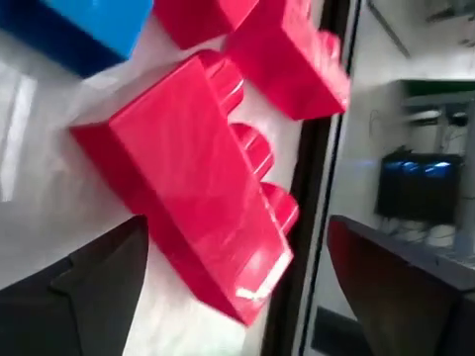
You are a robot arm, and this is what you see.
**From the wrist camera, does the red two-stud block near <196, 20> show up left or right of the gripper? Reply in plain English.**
From what I can see, left.

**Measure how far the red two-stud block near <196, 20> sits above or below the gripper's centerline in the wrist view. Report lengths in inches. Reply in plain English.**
Shift 2.7 in up to line up.

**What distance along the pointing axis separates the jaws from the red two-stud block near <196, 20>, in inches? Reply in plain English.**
That'd be 1.5 in.

